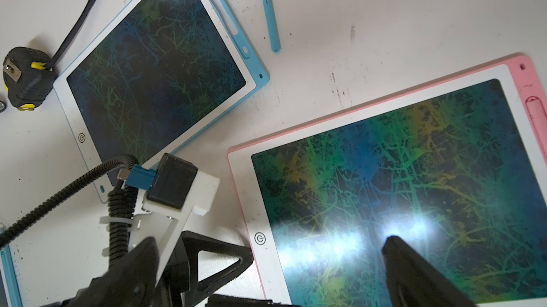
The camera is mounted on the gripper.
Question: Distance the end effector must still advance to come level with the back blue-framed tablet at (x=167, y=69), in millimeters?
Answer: Still 220 mm.

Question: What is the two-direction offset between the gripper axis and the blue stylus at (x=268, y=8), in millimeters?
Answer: It's 2 mm right and 75 mm up.

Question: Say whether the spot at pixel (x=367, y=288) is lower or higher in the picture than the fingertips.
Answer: The spot at pixel (x=367, y=288) is lower in the picture.

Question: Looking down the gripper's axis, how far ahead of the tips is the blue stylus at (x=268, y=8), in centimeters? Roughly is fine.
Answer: About 21 cm.

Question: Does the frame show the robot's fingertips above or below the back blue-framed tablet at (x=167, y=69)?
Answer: In the frame, the robot's fingertips are below the back blue-framed tablet at (x=167, y=69).

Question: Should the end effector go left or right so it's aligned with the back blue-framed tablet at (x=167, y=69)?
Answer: Left, no doubt.

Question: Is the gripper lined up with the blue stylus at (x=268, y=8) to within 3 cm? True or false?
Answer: false

